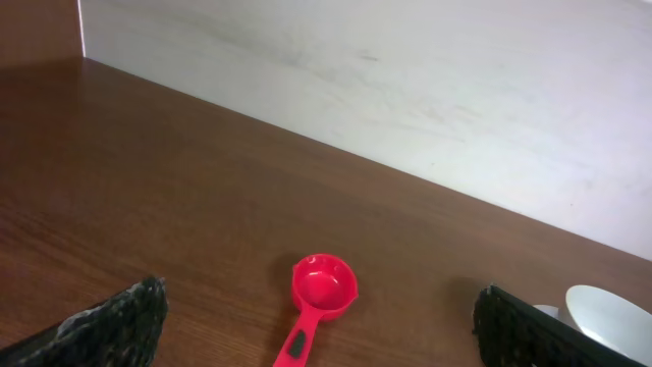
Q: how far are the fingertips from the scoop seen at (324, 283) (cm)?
22.5 centimetres
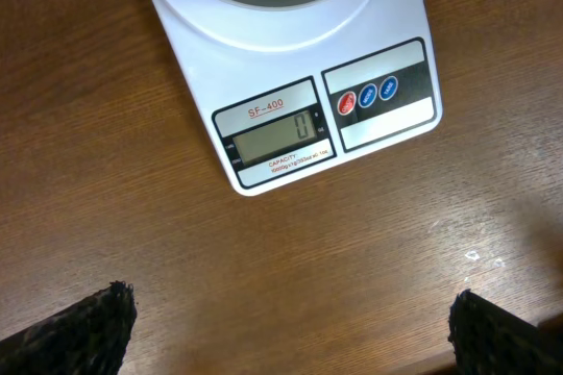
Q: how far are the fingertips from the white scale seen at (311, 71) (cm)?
15.6 centimetres
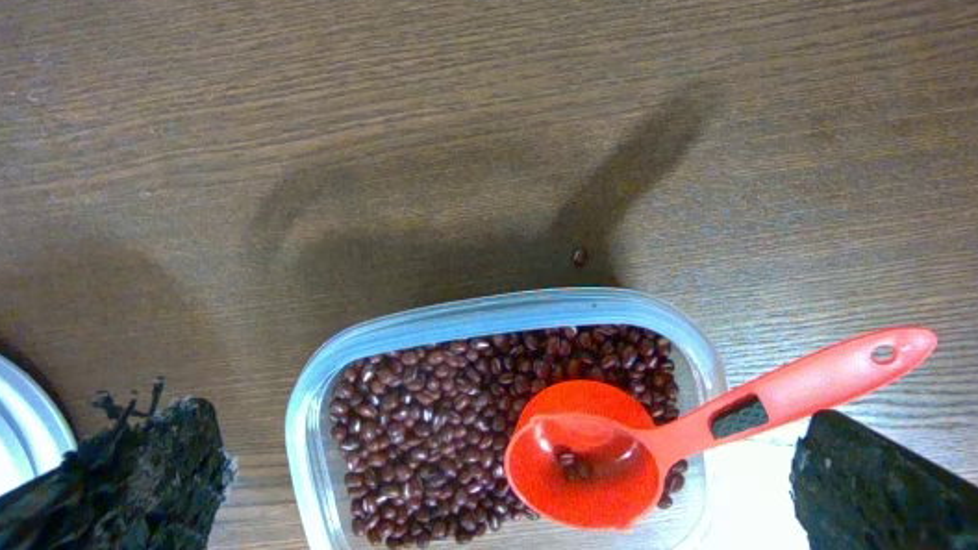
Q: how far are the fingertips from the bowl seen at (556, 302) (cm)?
11.7 centimetres
